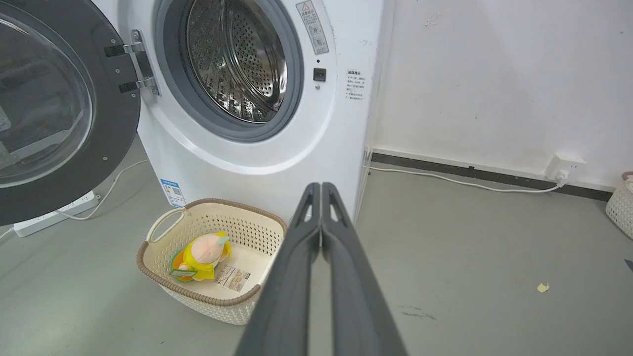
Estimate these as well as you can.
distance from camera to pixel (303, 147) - 0.52 m
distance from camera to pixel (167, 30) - 0.50 m
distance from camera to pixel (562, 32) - 0.65 m
